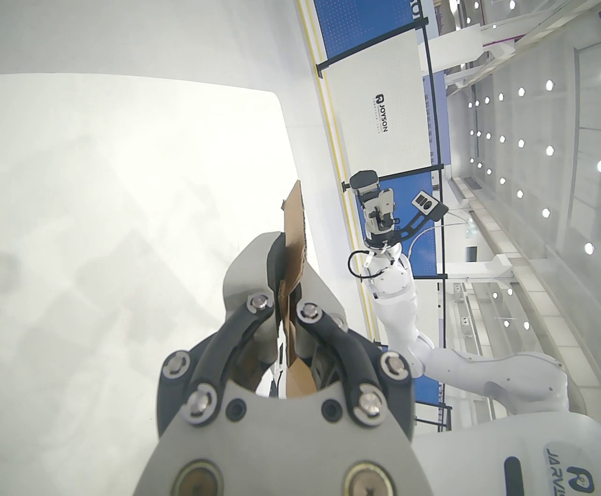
### What's the distance from my viewpoint to the spot at <310, 182> (m)? No need to be exact.
Around 2.2 m.

### distance camera the spot at <307, 17>
In m, please. No need to be exact.
About 2.4 m.

### Measure how far the cardboard at <294, 234> and the spot at <505, 77> are from each other. In m, please. No need to be exact.
Around 6.8 m.

### How far does the camera sit from the spot at <505, 77> (m)? No need to be exact.
It's about 4.0 m away.

### Find the distance between the spot at <203, 268> and the spot at <396, 462>. In m, please. No need to be exact.
Approximately 0.4 m.

### For this image, determine the depth of the spot at <199, 232>. In m, please. No need to be exact.
I'd say 0.4 m.

### Guess how far the spot at <332, 239> is from the lens. In m, please. No need to be exact.
Around 2.7 m.

### How far off is the spot at <203, 268> from whoever took this picture (m)? No need to be exact.
0.4 m.

